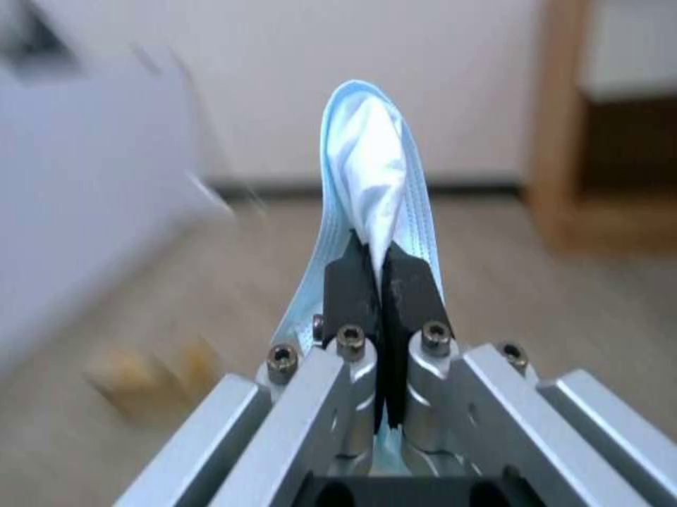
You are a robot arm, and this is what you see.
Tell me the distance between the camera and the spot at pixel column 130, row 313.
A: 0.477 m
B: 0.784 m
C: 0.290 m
B: 0.784 m

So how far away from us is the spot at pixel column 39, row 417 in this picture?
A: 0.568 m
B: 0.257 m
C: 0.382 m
A: 0.568 m

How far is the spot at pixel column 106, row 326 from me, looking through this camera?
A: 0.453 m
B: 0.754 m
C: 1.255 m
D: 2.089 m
B: 0.754 m

